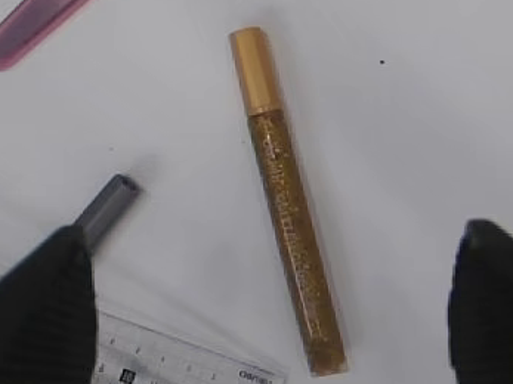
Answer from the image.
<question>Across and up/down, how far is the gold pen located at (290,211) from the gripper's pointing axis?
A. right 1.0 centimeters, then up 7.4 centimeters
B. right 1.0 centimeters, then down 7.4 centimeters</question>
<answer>B</answer>
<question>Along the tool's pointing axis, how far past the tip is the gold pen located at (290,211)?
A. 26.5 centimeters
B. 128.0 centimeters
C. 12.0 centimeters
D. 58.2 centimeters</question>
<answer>C</answer>
